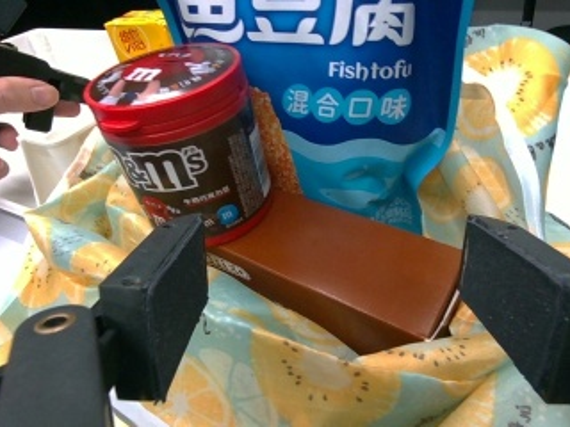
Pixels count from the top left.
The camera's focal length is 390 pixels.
> how far away is the brown box seen at 350,267 from the red-lidded candy jar seen at 179,134
about 8.7 centimetres
> I need to know: is the spot at pixel 504,128 nearer the camera than the blue snack pouch seen at 341,88 is? Return a boolean.
true
> farther from camera: the red-lidded candy jar seen at 179,134 or the spot at pixel 319,95?
the spot at pixel 319,95
> Tell me the distance between the camera and the brown box seen at 350,267.
about 16.3 centimetres
> Can you tell how much farther the camera is from the spot at pixel 179,150 than from the spot at pixel 168,249?
about 6.8 centimetres
> Give the depth of the spot at pixel 269,265 relative to the camera.
about 17.0 centimetres
> In this picture, how far from the camera is the spot at pixel 186,38?
about 20.8 centimetres
> Find the depth of the spot at pixel 218,314.
about 14.0 centimetres
